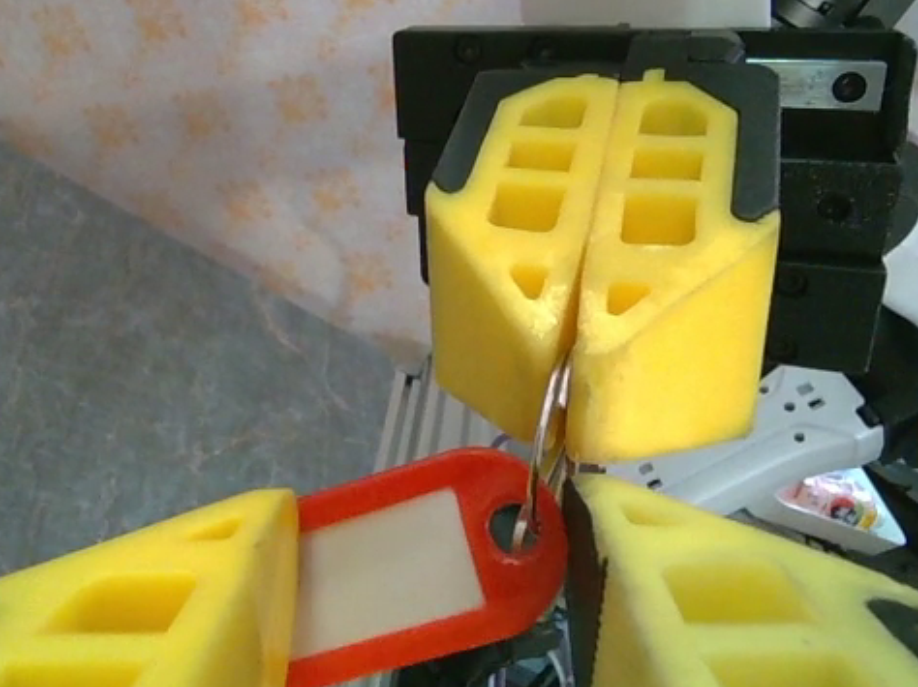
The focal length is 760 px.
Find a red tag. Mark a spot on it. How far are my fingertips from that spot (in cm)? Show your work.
Where the fingertips would meet: pixel (436, 515), depth ≈ 9.4 cm
Red tag: pixel (407, 581), depth ≈ 9.1 cm
Forward = object depth − fingertip depth = 9.1 − 9.4 = -0.3 cm
Right of the fingertips ≈ -0.3 cm
Down from the fingertips ≈ 0.7 cm
Total distance = √(forward² + right² + down²) = √((-0.3)² + (-0.3)² + 0.7²) = 0.8 cm
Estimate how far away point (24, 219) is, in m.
0.625
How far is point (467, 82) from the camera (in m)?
0.158
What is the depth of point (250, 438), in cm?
58.2
